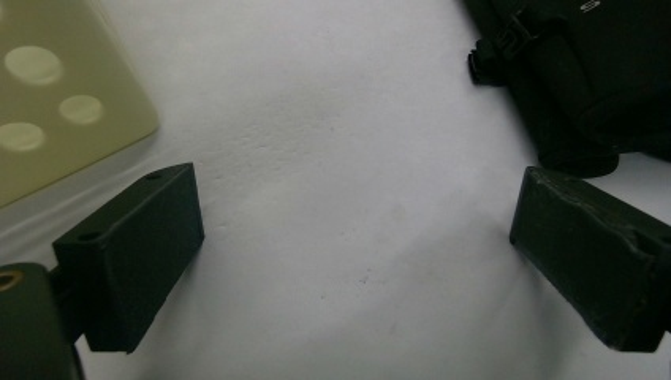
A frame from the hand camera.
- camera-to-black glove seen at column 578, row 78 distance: 10.0cm
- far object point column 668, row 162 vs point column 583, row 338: point column 668, row 162
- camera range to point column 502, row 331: 8.9cm
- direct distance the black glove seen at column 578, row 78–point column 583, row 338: 7.3cm
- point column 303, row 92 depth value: 12.2cm
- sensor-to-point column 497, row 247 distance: 9.9cm
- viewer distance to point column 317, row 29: 13.6cm
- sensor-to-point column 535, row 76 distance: 11.4cm
